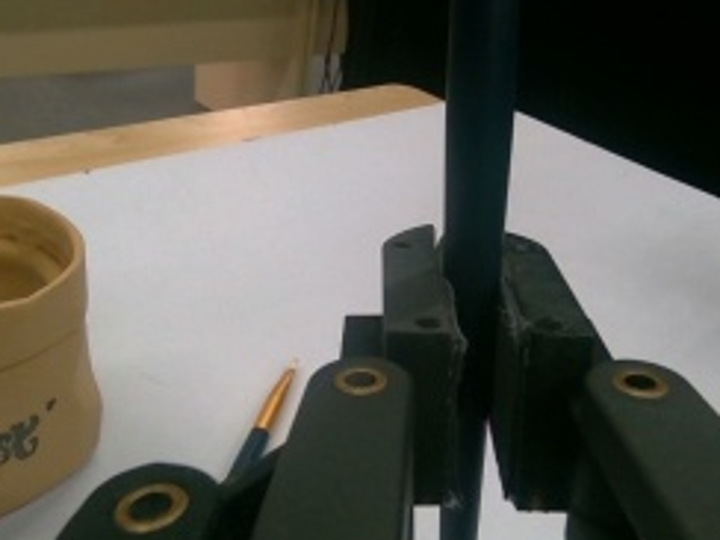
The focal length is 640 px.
Input: please estimate depth for the surface at (594, 514)
Output: 7.1 centimeters
Input: How far does the surface at (160, 411) lie from the point of view of this shot?
Output: 24.1 centimeters
Input: Which is the more faraway one, the surface at (267, 349) or the surface at (337, 7)?
Output: The surface at (337, 7)
Input: The surface at (122, 258) nearer to the lens than the surface at (432, 16)? Reply YES or NO.
Output: YES
